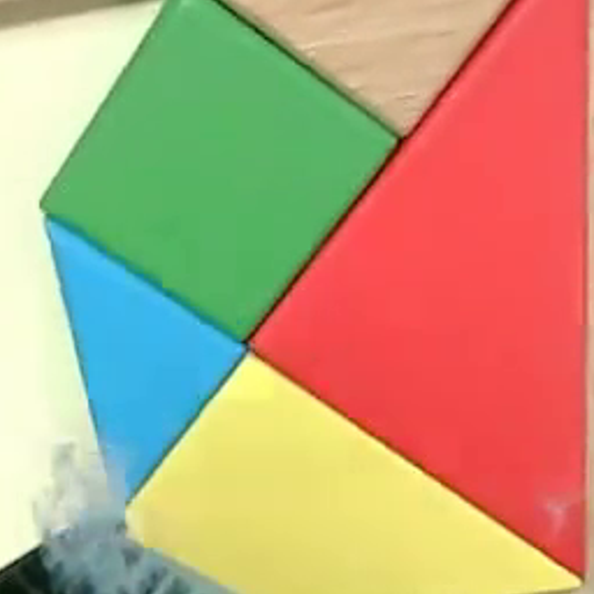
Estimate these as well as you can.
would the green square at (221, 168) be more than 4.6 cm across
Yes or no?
No.
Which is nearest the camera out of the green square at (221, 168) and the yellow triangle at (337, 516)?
green square
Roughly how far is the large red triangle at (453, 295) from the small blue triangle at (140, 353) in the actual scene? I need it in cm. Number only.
4.5
